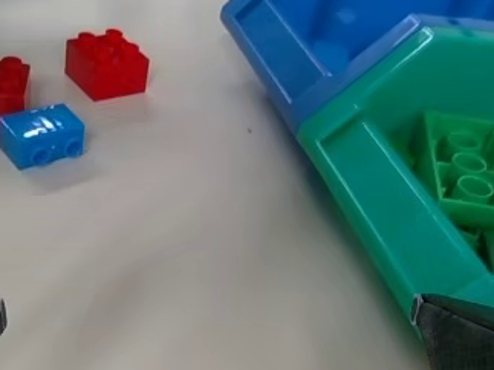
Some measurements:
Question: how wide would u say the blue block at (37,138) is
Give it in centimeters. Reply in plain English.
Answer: roughly 2.5cm

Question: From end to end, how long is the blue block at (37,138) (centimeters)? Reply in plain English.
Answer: It comes to about 3.7cm.

